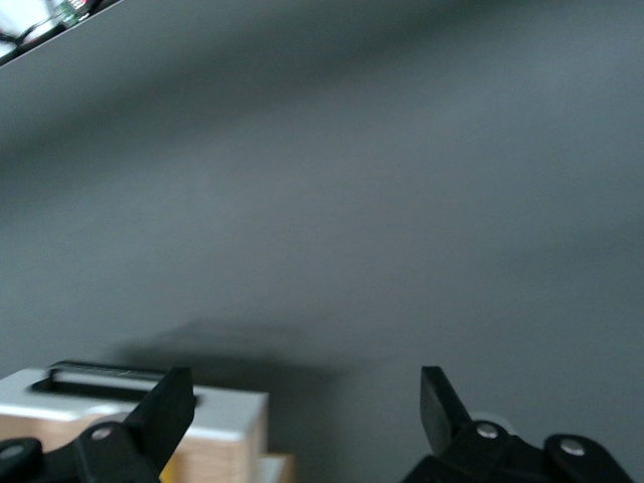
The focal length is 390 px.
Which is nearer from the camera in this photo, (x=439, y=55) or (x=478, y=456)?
(x=478, y=456)

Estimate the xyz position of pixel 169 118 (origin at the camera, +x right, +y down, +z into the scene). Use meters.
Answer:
(-0.206, -0.166, 0.515)

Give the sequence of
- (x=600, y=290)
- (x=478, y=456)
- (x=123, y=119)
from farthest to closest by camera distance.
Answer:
1. (x=123, y=119)
2. (x=600, y=290)
3. (x=478, y=456)

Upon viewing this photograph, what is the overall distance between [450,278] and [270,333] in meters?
0.256

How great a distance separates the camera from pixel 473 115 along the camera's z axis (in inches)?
18.55

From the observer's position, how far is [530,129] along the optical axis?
467 mm

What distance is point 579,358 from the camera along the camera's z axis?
1.656 feet

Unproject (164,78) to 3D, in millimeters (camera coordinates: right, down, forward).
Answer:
(-210, -215, 508)

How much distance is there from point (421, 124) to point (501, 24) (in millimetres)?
144

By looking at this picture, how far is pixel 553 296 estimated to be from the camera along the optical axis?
0.495 meters

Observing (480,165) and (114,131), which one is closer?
(480,165)

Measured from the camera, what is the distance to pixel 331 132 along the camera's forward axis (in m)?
0.492

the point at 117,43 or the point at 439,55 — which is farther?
the point at 117,43

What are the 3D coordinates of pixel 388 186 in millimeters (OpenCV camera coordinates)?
(82, -72, 495)

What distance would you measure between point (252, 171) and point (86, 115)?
24.5 cm

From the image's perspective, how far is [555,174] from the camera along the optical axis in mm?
472

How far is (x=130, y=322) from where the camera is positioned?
22.38 inches

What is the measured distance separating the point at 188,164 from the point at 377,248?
27.6 centimetres

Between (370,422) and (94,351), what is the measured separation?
0.425m

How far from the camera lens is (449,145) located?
0.480 m

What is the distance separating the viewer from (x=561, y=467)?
90mm

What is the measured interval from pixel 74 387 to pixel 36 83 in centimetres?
41.1

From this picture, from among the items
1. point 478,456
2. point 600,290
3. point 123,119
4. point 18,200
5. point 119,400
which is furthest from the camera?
point 18,200
